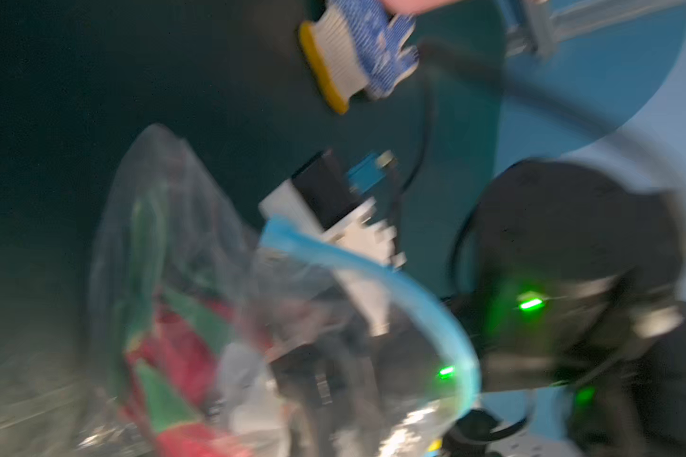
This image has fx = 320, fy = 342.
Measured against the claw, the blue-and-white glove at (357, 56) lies left.
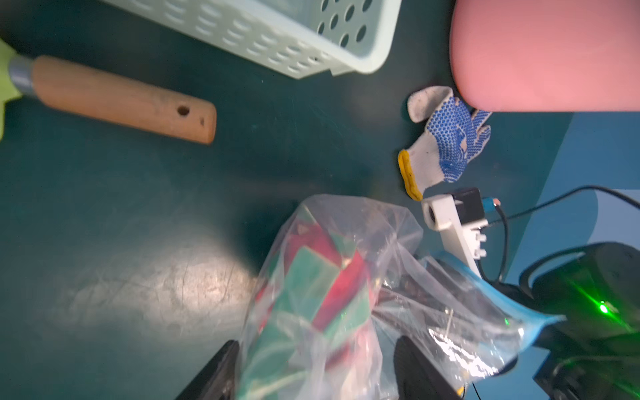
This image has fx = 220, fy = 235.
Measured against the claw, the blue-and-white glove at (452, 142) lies right.
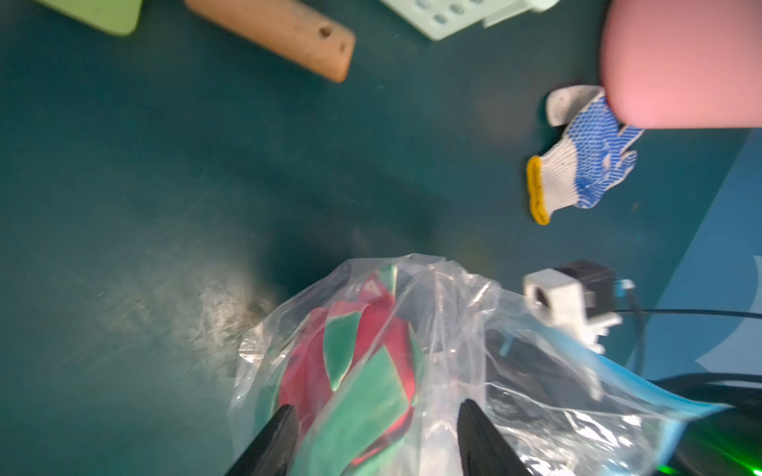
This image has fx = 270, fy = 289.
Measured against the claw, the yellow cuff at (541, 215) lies right.
